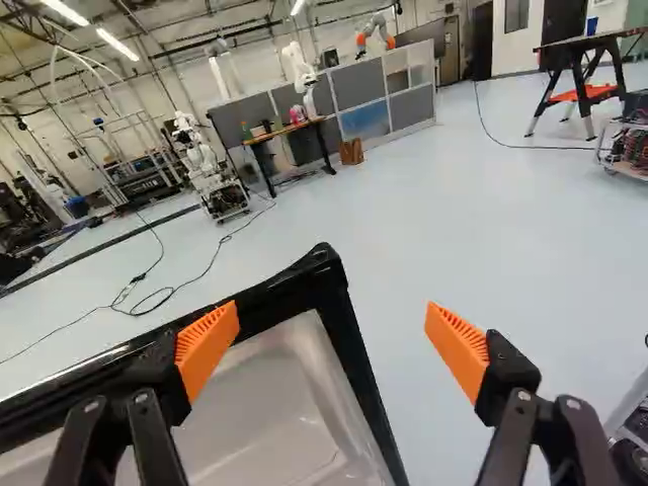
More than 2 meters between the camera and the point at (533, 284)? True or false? false
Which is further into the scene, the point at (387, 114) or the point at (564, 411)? It would be the point at (387, 114).
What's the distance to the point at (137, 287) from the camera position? 2.16 meters.
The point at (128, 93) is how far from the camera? The point at (128, 93) sits about 5.81 meters away.
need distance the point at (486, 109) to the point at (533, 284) Looks like 4.49 meters.
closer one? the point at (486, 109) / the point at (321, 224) The point at (321, 224) is the nearer one.
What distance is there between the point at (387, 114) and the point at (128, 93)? About 6.52 meters apart.
